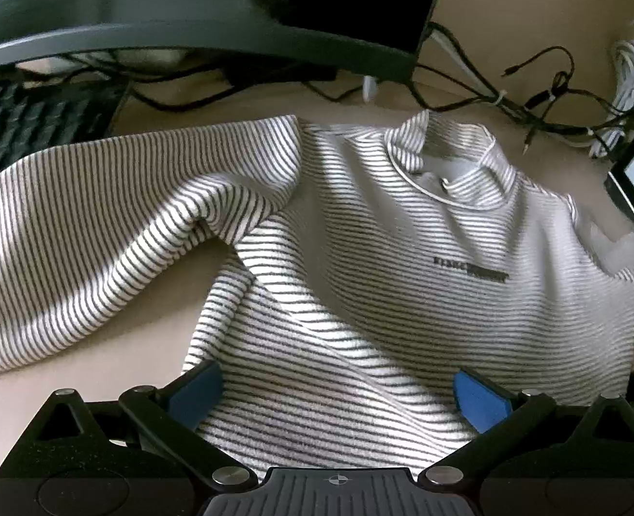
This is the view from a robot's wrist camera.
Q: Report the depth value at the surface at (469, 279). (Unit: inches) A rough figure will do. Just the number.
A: 8
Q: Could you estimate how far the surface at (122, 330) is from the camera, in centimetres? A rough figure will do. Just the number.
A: 16
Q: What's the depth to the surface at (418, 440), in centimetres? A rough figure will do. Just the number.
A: 14
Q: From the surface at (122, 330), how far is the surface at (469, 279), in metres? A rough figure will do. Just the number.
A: 0.19
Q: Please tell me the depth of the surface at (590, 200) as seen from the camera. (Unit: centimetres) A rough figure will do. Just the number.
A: 32
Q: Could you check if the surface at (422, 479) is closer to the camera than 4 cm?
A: No.
